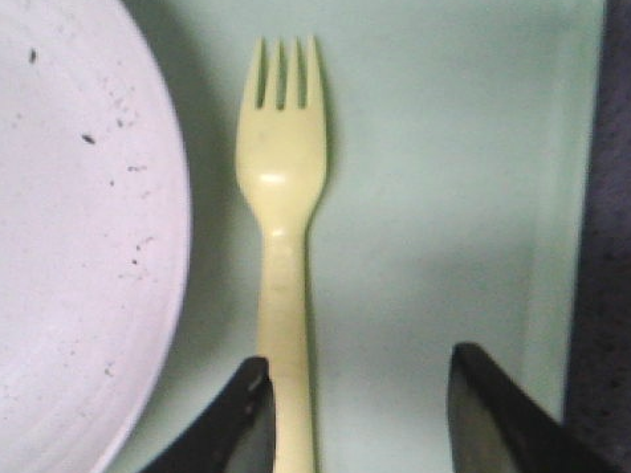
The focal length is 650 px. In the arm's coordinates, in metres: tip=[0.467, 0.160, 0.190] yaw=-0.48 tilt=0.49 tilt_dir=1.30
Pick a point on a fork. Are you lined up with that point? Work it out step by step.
Fork: pixel (281, 143)
Spot straight below the gripper: (396, 364)
Offset right in the image ≈ -0.030 m
Offset up in the image ≈ 0.062 m
Image right, in the arm's axes = (cos(yaw), sin(yaw)) = (cos(-0.48), sin(-0.48)) = (0.887, -0.462)
Image up, in the arm's axes = (-sin(yaw), cos(yaw)) = (0.462, 0.887)
Move = offset right × image right + offset up × image up = -0.030 × (0.887, -0.462) + 0.062 × (0.462, 0.887) = (0.002, 0.069) m
New position = tip + move = (0.467, 0.160) + (0.002, 0.069) = (0.469, 0.229) m
Length of the move = √(0.002² + 0.069²) = 0.069 m
Lined up (within 0.02 m)? 0.069 ≥ 0.02, so no
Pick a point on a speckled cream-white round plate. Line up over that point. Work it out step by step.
Speckled cream-white round plate: pixel (62, 211)
Spot straight below the gripper: (396, 364)
Offset right in the image ≈ -0.095 m
Offset up in the image ≈ 0.045 m
Image right, in the arm's axes = (cos(yaw), sin(yaw)) = (cos(-0.48), sin(-0.48)) = (0.887, -0.462)
Image up, in the arm's axes = (-sin(yaw), cos(yaw)) = (0.462, 0.887)
Move = offset right × image right + offset up × image up = -0.095 × (0.887, -0.462) + 0.045 × (0.462, 0.887) = (-0.063, 0.084) m
New position = tip + move = (0.467, 0.160) + (-0.063, 0.084) = (0.404, 0.244) m
Length of the move = √((-0.063)² + 0.084²) = 0.105 m
Already lined up (within 0.02 m)? 0.105 ≥ 0.02, so no
